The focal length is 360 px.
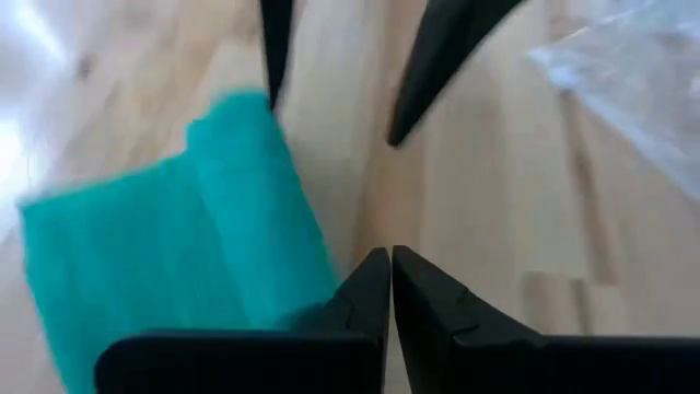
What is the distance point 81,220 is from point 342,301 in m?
0.144

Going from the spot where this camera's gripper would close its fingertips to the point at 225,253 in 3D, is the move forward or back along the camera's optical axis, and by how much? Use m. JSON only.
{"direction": "forward", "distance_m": 0.028}

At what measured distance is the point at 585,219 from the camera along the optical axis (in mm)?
174

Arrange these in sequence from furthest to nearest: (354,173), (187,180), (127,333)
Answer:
(354,173) → (187,180) → (127,333)

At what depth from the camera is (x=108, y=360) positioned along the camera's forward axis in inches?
1.38

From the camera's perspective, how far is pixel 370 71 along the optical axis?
0.714ft

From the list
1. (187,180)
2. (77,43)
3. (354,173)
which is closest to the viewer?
(187,180)

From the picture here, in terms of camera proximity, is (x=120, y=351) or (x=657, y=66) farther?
(x=657, y=66)

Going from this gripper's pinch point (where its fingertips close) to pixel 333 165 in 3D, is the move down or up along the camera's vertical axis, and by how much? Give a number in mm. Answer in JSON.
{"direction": "up", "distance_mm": 36}

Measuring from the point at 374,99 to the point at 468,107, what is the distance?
0.055 m

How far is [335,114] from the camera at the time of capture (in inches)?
7.83

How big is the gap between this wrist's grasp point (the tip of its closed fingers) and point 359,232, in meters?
0.055

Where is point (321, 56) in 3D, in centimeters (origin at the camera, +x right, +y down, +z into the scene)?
(-2.0, -9.0, 22.3)

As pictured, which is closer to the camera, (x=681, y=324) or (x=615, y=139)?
(x=681, y=324)

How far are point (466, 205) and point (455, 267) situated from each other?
0.110 ft

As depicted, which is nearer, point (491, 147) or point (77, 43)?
point (491, 147)

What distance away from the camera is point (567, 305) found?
152mm

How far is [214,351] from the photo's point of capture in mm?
34

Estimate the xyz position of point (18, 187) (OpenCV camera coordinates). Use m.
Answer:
(-0.158, -0.006, 0.166)

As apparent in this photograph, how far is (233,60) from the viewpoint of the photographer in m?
0.217

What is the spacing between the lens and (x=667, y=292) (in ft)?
0.517

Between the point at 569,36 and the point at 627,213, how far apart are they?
0.140 metres

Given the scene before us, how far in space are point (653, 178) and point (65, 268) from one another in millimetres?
285

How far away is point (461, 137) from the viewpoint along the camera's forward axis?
19.6 centimetres

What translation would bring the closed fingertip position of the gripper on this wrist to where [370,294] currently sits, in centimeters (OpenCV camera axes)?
(-0.6, 0.0, -3.8)

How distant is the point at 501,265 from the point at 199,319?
13.0cm

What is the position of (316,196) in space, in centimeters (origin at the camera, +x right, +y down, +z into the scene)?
(-1.7, -0.2, 17.2)
